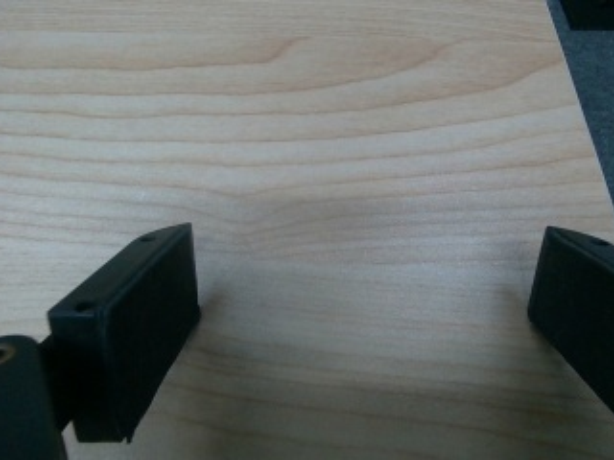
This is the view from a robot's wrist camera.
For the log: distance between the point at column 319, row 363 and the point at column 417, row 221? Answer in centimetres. 4.7
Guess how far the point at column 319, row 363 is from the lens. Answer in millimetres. 100
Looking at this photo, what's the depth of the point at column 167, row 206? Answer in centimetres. 12.1
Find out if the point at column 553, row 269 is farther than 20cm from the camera No
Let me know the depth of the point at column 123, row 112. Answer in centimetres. 13.7
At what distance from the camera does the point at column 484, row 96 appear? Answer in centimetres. 13.6
